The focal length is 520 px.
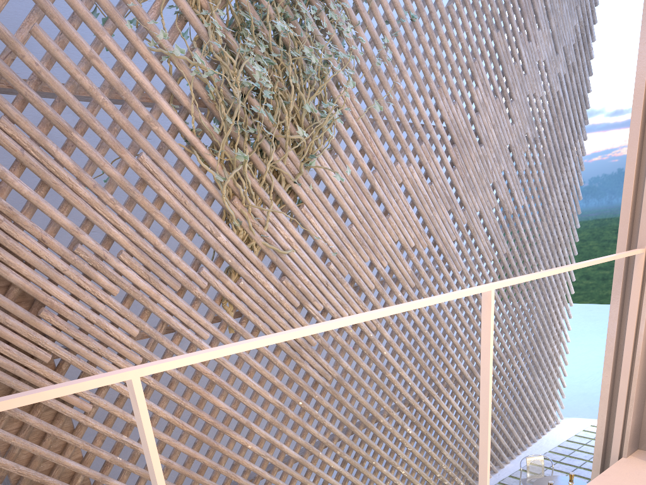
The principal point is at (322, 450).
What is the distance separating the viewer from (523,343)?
437 cm

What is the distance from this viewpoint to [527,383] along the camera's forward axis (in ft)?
15.3

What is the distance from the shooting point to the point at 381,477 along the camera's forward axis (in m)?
3.26

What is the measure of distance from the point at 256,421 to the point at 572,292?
376 centimetres

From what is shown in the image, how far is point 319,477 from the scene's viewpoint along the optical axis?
2816 millimetres

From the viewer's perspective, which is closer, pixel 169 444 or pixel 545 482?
pixel 169 444

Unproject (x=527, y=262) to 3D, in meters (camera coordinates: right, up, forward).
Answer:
(1.57, 1.45, 3.98)

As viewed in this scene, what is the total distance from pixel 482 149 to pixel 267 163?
6.07ft

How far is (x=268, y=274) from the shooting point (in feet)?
7.30

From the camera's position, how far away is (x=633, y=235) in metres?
1.14

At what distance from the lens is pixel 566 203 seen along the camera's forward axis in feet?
14.1

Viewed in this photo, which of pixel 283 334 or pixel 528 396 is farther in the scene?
pixel 528 396

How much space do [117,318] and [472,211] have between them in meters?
2.48

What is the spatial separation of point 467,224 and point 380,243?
0.93 m

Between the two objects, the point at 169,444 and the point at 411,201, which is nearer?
the point at 169,444

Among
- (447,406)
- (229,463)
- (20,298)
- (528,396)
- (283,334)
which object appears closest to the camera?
(283,334)

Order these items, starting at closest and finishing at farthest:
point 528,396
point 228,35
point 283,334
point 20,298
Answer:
point 283,334
point 20,298
point 228,35
point 528,396

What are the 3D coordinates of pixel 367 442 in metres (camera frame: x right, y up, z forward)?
(0.25, 0.05, 2.97)

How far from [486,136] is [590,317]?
26.3 feet

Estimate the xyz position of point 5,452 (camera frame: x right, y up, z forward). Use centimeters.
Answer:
(-104, 0, 171)

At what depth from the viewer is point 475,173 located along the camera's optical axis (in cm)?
322

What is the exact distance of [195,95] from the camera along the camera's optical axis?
1.90m

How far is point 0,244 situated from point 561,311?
4513mm
